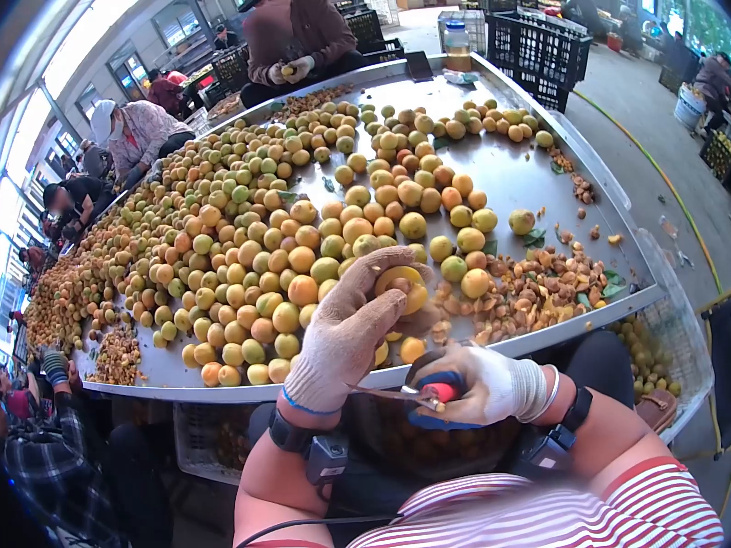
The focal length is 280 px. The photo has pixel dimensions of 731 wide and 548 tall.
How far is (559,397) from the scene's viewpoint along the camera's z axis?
0.20m

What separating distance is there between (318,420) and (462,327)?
0.27m

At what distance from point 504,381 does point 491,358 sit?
2.5 cm

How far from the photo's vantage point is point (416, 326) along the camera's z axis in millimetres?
259

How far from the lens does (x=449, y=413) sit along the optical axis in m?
0.20

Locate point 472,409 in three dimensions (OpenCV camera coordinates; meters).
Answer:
(0.086, 0.112, 0.199)

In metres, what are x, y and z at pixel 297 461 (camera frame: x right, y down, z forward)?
(-0.073, 0.189, 0.232)

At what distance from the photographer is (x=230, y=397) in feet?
1.31

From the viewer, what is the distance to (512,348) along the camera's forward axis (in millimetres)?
311

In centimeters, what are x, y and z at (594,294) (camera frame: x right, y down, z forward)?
(35.6, 3.2, 32.9)

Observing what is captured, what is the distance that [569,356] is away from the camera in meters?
0.32

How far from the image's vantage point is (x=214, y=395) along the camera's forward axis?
0.40 m

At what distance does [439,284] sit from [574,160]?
0.43 m

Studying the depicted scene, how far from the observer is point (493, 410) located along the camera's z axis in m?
0.20

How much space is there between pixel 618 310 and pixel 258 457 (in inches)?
20.23

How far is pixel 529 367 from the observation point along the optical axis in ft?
0.73

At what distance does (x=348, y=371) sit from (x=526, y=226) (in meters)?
0.38
